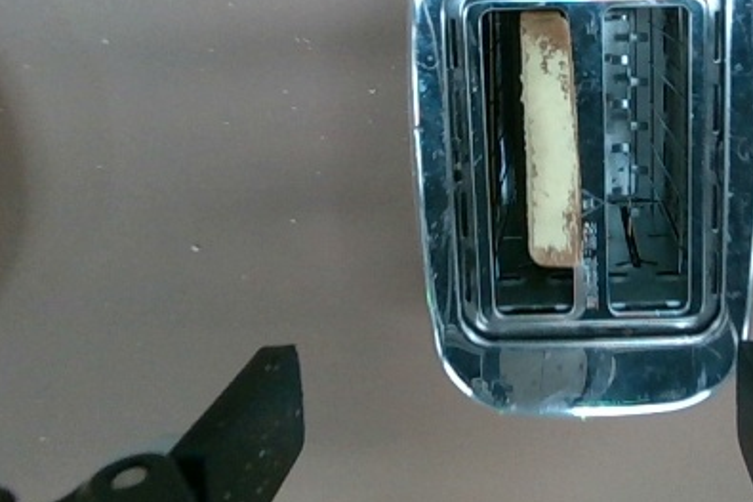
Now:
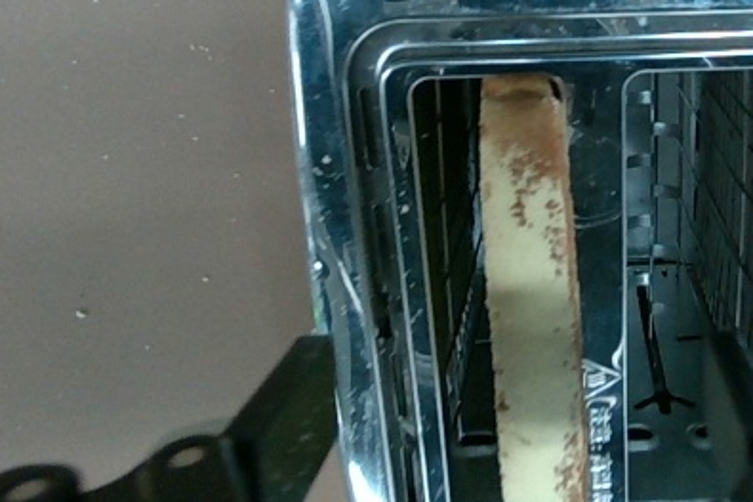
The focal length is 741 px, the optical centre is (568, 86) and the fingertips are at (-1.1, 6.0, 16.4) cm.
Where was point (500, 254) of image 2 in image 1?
[534, 88]
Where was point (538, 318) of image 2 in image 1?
[554, 121]
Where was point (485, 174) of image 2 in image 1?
[525, 50]
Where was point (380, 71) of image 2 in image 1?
[463, 6]
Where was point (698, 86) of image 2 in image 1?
[660, 55]
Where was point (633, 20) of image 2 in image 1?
out of view
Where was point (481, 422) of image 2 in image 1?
[511, 268]
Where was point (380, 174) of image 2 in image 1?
[459, 71]
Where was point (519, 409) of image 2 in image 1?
[543, 174]
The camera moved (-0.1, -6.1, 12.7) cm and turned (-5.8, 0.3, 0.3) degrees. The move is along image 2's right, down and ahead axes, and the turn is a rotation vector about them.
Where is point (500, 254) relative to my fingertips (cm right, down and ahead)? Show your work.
Same point in image 1: (534, 88)
Lens distortion: small
Without the rotation = (534, 88) rotated by (5.8, -0.3, -0.3) degrees = (530, 13)
Disparity in y = 13 − 254 = -241 px
Pixels from centre = 13 − 86 = -73 px
Depth = (focal length × move down − pixels from centre × move ahead) ÷ disparity = (741 × (-6.1) − (-73) × 12.7) ÷ (-241) = (-4520.1 − (-927.1)) ÷ (-241) = -3593 ÷ (-241) = 14.9 cm
Right of the camera = (x − centre x) × depth ÷ focal length = (500 − 568) × 14.9 ÷ 741 = -1.4 cm
Down from the camera = (y − centre y) × depth ÷ focal length = (254 − 86) × 14.9 ÷ 741 = 3.4 cm
From the fingertips = (right, down, depth) − fingertips = (-1.4, 3.4, 14.9) − (-1.1, 6.0, 16.4) = (-0.3, -2.6, -1.5) cm
Would the fingertips close on that exact spot? no
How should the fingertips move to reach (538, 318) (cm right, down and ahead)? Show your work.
Same point in image 1: (554, 121)
Lens distortion: small
Without the rotation = (554, 121) rotated by (5.8, -0.3, -0.3) degrees = (550, 46)
Disparity in y = 46 − 318 = -272 px
Pixels from centre = 46 − 86 = -40 px
Depth = (focal length × move down − pixels from centre × move ahead) ÷ disparity = (741 × (-6.1) − (-40) × 12.7) ÷ (-272) = (-4520.1 − (-508)) ÷ (-272) = -4012.1 ÷ (-272) = 14.8 cm
Right of the camera = (x − centre x) × depth ÷ focal length = (538 − 568) × 14.8 ÷ 741 = -0.6 cm
Down from the camera = (y − centre y) × depth ÷ focal length = (318 − 86) × 14.8 ÷ 741 = 4.6 cm
From the fingertips = (right, down, depth) − fingertips = (-0.6, 4.6, 14.8) − (-1.1, 6.0, 16.4) = (0.5, -1.4, -1.6) cm
Would the fingertips close on that exact spot? maybe
